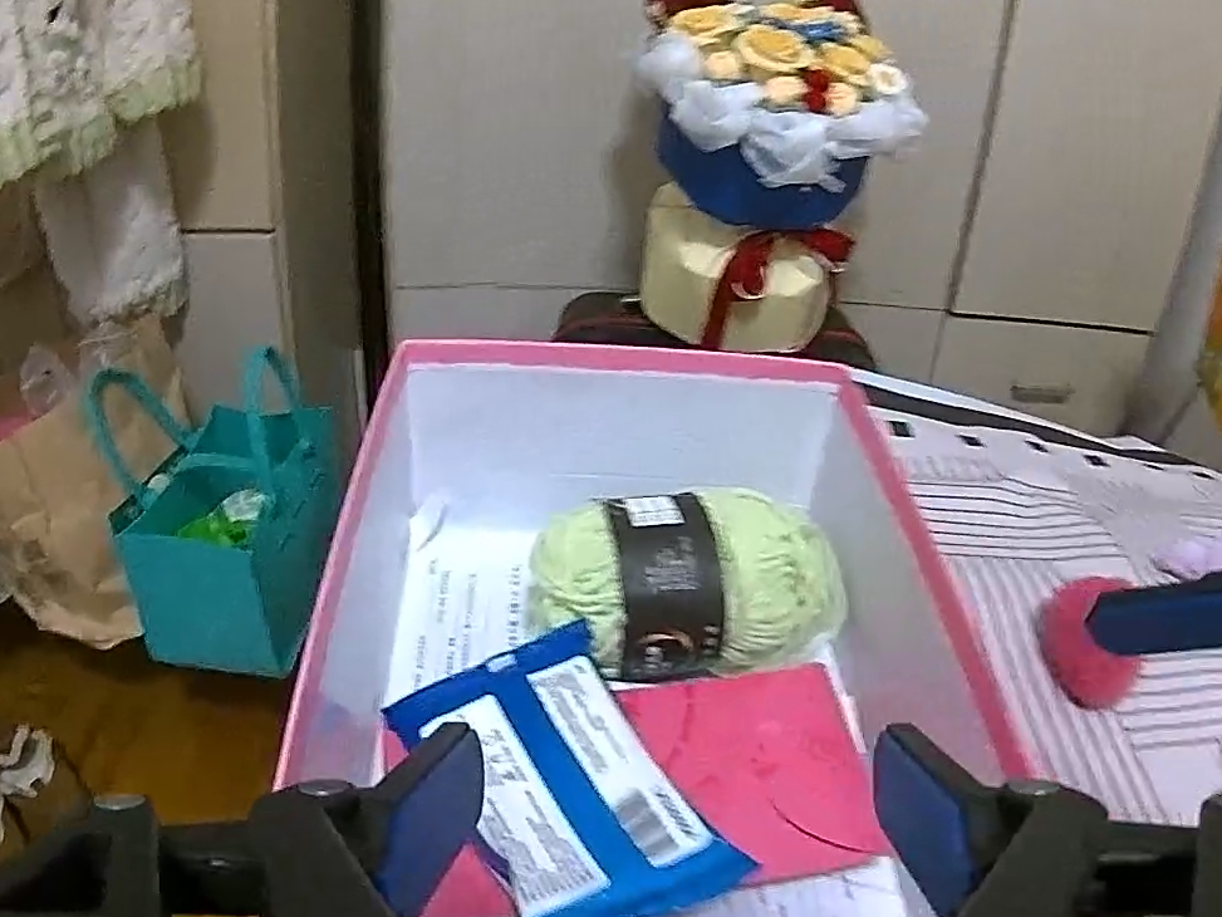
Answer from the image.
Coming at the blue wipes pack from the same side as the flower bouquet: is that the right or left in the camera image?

Right.

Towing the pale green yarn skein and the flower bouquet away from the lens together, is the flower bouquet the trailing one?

No.

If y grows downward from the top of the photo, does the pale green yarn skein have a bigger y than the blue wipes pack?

No.

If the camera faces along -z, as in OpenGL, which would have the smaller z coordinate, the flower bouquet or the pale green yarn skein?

The flower bouquet.

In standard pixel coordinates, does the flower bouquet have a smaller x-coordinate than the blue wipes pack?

No.

